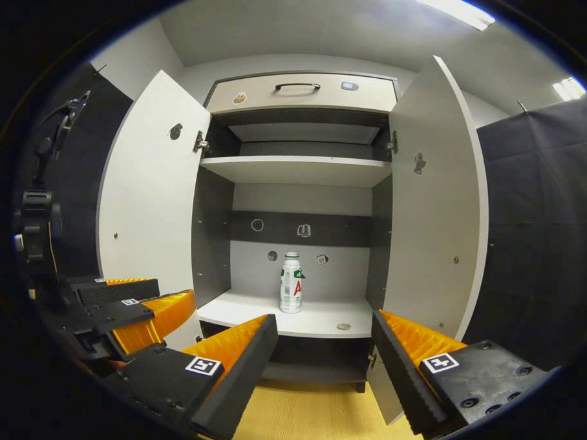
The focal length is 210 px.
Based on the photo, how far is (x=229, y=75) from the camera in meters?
1.071

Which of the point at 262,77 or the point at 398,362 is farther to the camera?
the point at 262,77

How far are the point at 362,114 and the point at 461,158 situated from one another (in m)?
0.355

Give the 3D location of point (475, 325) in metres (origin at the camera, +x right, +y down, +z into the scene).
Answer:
(0.918, 0.639, 0.610)

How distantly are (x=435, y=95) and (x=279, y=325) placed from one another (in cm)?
61.3

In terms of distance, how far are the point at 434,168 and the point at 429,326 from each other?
0.256 m

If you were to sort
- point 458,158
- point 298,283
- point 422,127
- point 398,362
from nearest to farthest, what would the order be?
point 398,362 < point 458,158 < point 422,127 < point 298,283

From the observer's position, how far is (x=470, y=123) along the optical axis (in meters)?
0.146

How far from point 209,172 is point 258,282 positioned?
17.04 inches

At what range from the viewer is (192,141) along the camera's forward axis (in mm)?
419

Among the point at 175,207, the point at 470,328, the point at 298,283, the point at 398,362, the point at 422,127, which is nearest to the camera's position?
the point at 398,362

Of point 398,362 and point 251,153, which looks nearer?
point 398,362

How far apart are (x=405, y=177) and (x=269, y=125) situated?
439mm

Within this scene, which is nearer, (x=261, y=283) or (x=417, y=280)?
(x=417, y=280)

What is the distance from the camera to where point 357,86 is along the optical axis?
0.421 metres

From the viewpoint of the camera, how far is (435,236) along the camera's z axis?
232 millimetres

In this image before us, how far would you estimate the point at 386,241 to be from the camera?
0.479 metres

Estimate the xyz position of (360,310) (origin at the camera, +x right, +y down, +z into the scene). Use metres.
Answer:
(0.191, 0.307, 0.536)

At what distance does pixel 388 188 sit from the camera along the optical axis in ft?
1.580

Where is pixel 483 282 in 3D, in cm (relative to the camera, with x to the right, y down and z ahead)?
(93.9, 36.4, 65.5)

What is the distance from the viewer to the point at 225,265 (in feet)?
2.162

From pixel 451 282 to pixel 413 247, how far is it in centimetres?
12.1

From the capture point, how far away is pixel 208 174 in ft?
1.757
